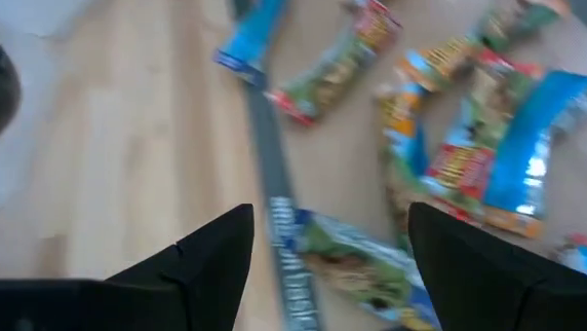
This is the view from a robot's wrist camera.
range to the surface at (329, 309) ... 20.5 cm
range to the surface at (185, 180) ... 27.2 cm
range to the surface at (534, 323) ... 5.5 cm
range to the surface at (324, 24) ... 31.5 cm
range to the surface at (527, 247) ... 19.2 cm
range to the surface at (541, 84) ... 22.2 cm
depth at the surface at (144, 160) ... 29.1 cm
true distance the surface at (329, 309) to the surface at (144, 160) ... 19.8 cm
